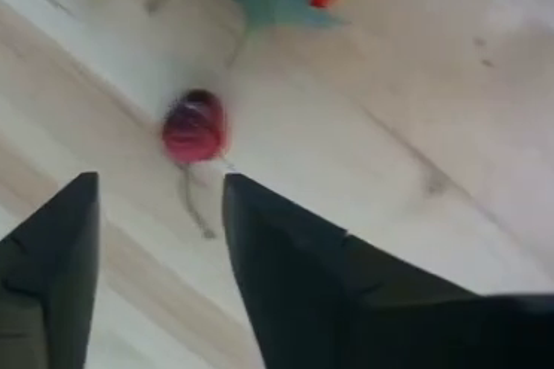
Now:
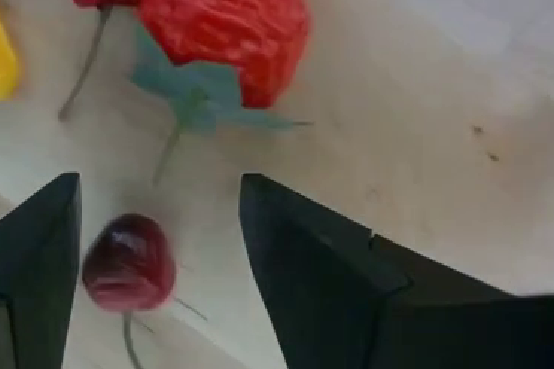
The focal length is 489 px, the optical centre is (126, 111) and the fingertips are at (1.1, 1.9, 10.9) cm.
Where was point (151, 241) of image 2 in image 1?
[216, 110]
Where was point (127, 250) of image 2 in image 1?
[198, 115]
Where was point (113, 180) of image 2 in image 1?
[187, 62]
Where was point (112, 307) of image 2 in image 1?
[181, 156]
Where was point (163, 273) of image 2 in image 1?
[222, 134]
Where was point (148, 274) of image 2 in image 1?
[212, 132]
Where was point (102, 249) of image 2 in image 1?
[178, 112]
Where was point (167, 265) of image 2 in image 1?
[225, 129]
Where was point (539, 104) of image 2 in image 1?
[531, 26]
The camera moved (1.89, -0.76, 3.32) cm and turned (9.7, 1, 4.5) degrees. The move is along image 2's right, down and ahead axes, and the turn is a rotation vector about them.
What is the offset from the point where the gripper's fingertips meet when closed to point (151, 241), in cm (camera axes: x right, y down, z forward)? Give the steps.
Same point in image 1: (216, 110)
Lens distortion: small
Corrected for the turn = (216, 110) rotated by (-9.7, -1, -4.5) degrees = (211, 186)
Parallax in x = 211 - 151 = 60 px
Pixels from centre = 211 - 126 = 85 px
Depth = (focal length × move right - pixels from centre × move ahead) / parallax = (489 × 1.89 - 85 × 3.32) / 60 = (924.21 - 282.2) / 60 = 642.01 / 60 = 10.7 cm
Right of the camera = (x - centre x) × depth / focal length = (151 - 126) × 10.7 / 489 = 0.5 cm
Down from the camera = (y - centre y) × depth / focal length = (241 - 111) × 10.7 / 489 = 2.8 cm
Offset = (right, down, depth) - fingertips = (0.5, 2.8, 10.7) - (1.1, 1.9, 10.9) = (-0.6, 0.9, -0.2) cm
Would closing now pinch that exact spot? yes
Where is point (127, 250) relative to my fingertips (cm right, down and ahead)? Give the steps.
Same point in image 1: (198, 115)
Lens distortion: small
Corrected for the turn = (198, 115) rotated by (-9.7, -1, -4.5) degrees = (194, 193)
Parallax in x = 194 - 127 = 67 px
Pixels from centre = 194 - 126 = 68 px
Depth = (focal length × move right - pixels from centre × move ahead) / parallax = (489 × 1.89 - 68 × 3.32) / 67 = (924.21 - 225.76) / 67 = 698.45 / 67 = 10.4 cm
Right of the camera = (x - centre x) × depth / focal length = (127 - 126) × 10.4 / 489 = 0.0 cm
Down from the camera = (y - centre y) × depth / focal length = (250 - 111) × 10.4 / 489 = 3.0 cm
Offset = (right, down, depth) - fingertips = (0.0, 3.0, 10.4) - (1.1, 1.9, 10.9) = (-1.1, 1.1, -0.5) cm
Would closing now pinch that exact spot? yes
